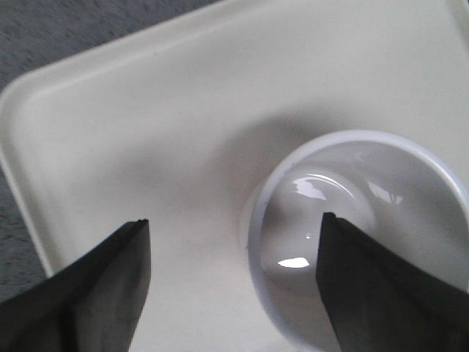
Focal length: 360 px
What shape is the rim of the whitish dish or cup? Its rim is round.
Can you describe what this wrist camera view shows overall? The camera looks down at a pale tray with a whitish round dish or cup on its right side. The tray rests on a dark, speckled surface, and two dark gripper fingers reach in from the bottom of the view. The picture is a little blurry.
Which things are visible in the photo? There is a pale tray, a whitish round dish or cup, a dark speckled surface and two dark gripper fingers.
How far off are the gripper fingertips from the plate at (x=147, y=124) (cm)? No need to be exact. 13 cm
